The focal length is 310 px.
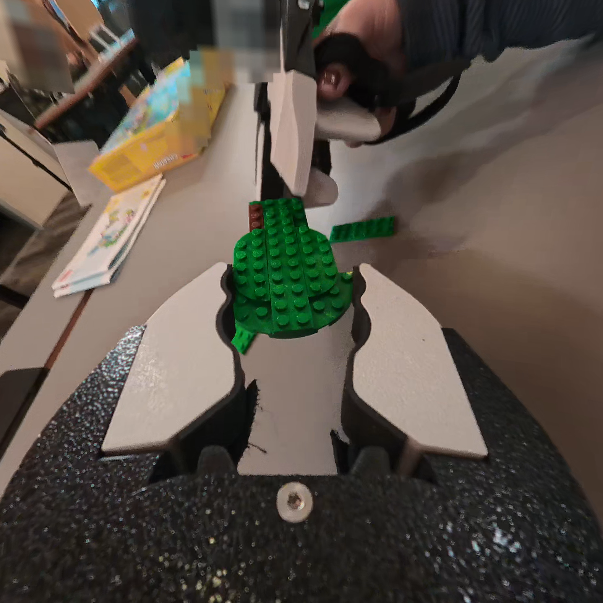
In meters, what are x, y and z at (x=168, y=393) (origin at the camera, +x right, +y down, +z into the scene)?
(-0.031, 0.021, 0.071)

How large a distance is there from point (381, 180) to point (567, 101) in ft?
0.42

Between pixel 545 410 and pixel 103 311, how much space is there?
392 mm

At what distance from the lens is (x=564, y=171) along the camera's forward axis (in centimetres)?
18.6

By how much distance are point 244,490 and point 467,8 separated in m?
0.27

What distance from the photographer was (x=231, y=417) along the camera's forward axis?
7.3 cm

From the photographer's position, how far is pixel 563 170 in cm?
18.7

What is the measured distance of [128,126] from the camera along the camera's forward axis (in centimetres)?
50.0

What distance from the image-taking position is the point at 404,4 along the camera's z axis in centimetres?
17.6

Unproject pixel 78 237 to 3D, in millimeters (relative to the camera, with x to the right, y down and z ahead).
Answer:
(-379, -109, 506)

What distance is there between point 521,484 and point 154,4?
0.26 metres

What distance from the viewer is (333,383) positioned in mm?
183

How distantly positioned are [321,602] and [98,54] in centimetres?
405.5

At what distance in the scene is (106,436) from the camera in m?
0.06

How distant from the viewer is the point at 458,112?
0.829 feet

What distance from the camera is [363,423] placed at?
0.07 m

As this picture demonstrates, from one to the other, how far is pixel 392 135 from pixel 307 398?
205mm

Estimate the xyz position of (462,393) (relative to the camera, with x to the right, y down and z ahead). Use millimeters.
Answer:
(38, 21, 74)
